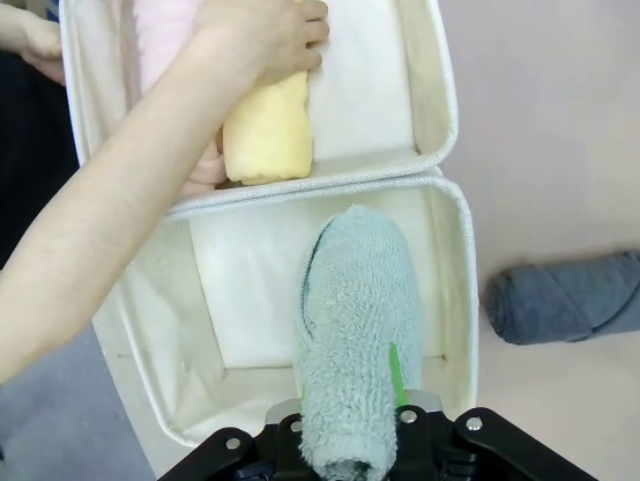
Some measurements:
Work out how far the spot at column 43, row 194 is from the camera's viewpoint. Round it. Around 36 cm.
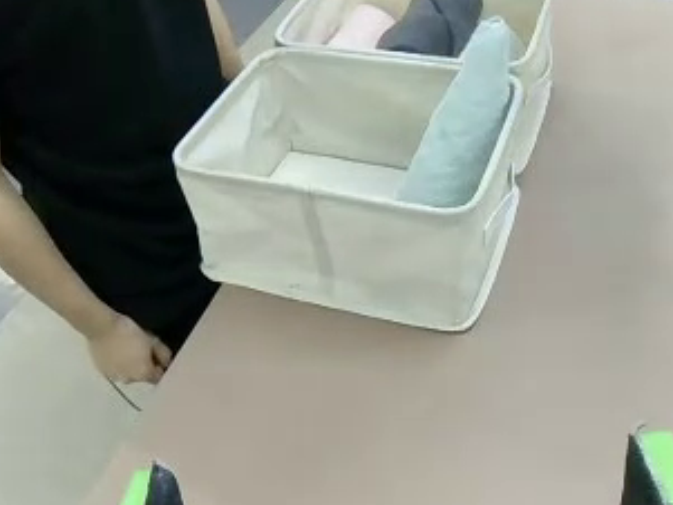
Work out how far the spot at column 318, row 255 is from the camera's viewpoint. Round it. Around 71 cm.
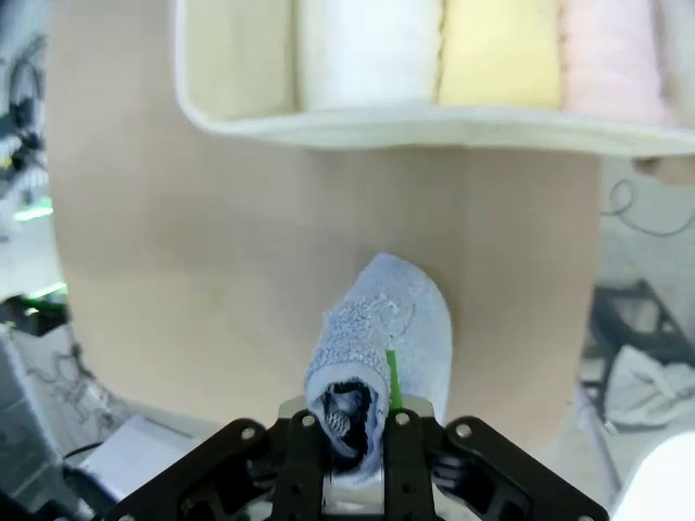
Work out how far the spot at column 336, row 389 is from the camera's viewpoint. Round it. Around 11 cm.
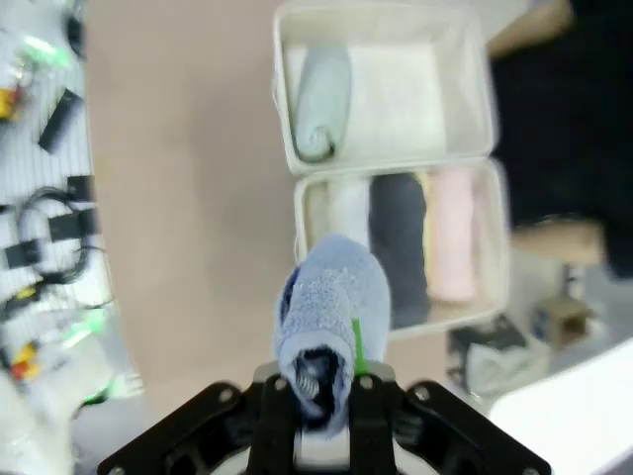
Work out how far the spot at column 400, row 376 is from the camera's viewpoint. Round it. Around 64 cm.
